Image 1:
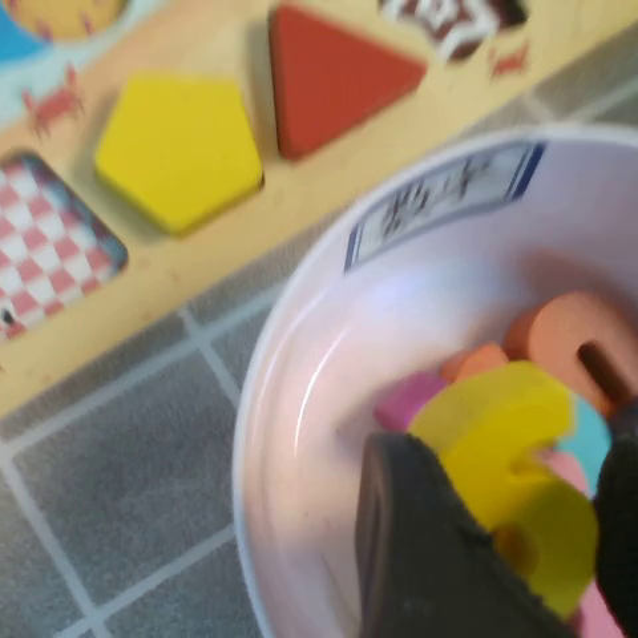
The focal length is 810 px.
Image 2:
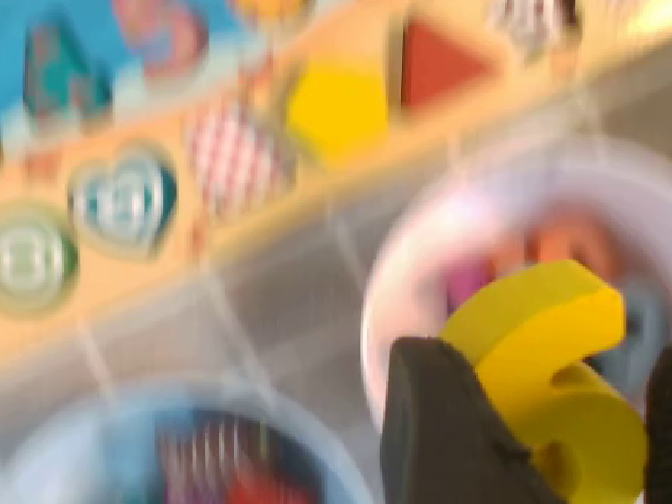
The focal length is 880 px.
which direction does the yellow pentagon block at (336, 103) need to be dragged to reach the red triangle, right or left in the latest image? Right.
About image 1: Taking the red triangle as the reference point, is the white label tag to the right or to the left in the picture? Right.
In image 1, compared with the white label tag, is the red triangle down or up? Up.
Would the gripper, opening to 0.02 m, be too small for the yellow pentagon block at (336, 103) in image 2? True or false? True.
